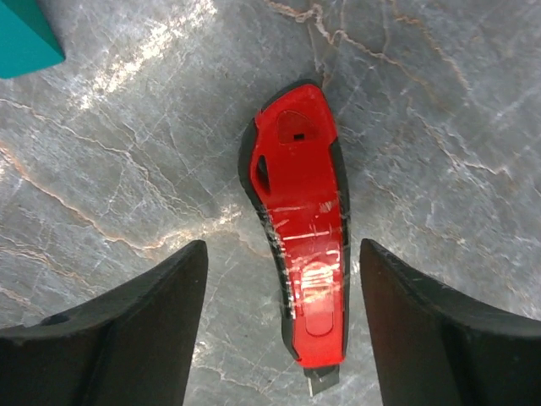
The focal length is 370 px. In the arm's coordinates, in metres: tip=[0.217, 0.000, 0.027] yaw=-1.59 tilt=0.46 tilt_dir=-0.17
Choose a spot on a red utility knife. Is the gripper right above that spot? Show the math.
Red utility knife: at (292, 169)
Spot straight below the gripper: (281, 249)
Error right in the picture ≈ 0.004 m
Error up in the picture ≈ 0.035 m
Picture right, in the arm's axes = (cos(yaw), sin(yaw)) = (cos(-1.59), sin(-1.59)) = (-0.019, -1.000)
Picture up, in the arm's axes = (-sin(yaw), cos(yaw)) = (1.000, -0.019)
Move = error right · picture right + error up · picture up = 0.004 · (-0.019, -1.000) + 0.035 · (1.000, -0.019) = (0.035, -0.005) m
Target = tip + move = (0.217, 0.000) + (0.035, -0.005) = (0.252, -0.005) m
Length of the move = √(0.035² + (-0.005)²) = 0.035 m
Lined up (within 0.02 m)? 0.035 ≥ 0.02, so no
